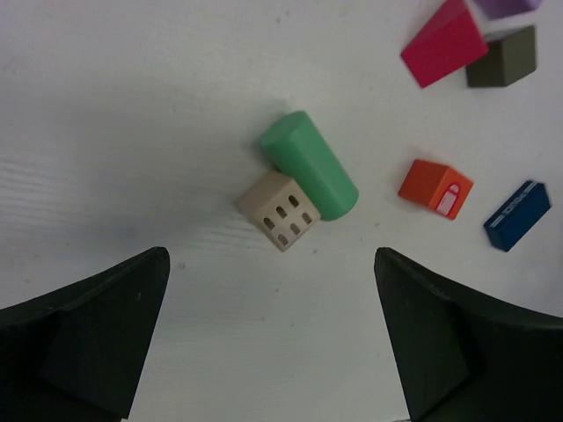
- In the photo, does the blue block located at (529,204) sit to the right or to the left of the fingertips?
= right
- If the robot picked up the green cylinder, would it need to carry it left or right to reach the olive block located at (508,61)?
= right
- Reply with right or left: which side of the blue block located at (529,204) is the tan cube located at (276,204) on in the image?
= left
- For the green cylinder to reach the blue block located at (529,204), which depth direction relative to the camera is needed: farther or closer?
= farther
- Moving the gripper 0.2 m ahead, are its fingertips left short of the olive block located at (508,61)?
= no
- Answer farther or closer: relative to the camera, which way must the tan cube located at (276,204) move to reach the blue block located at (529,204)?
= farther
- Up or down: where is the green cylinder in the image relative to the olive block located at (508,61)?
= down
- The olive block located at (508,61) won't move. To reach it, does the tan cube located at (276,204) go up or down in the image?
= up
